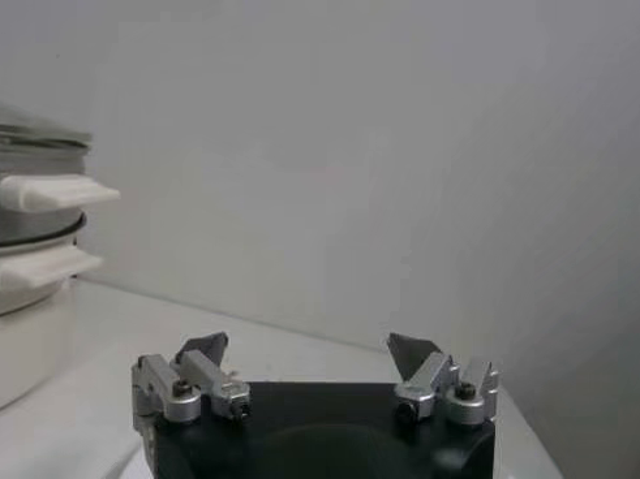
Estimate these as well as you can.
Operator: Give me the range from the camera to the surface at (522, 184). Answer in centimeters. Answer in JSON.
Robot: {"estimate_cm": 54.6}
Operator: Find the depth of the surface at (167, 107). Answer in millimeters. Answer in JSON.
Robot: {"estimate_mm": 585}
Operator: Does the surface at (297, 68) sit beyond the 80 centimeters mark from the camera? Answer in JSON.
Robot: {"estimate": false}
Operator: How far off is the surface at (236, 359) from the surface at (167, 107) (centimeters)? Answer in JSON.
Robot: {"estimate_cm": 35.9}
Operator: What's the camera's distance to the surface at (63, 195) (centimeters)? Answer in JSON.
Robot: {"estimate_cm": 29.2}
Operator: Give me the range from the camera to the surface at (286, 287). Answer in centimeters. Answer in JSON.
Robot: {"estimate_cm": 60.5}
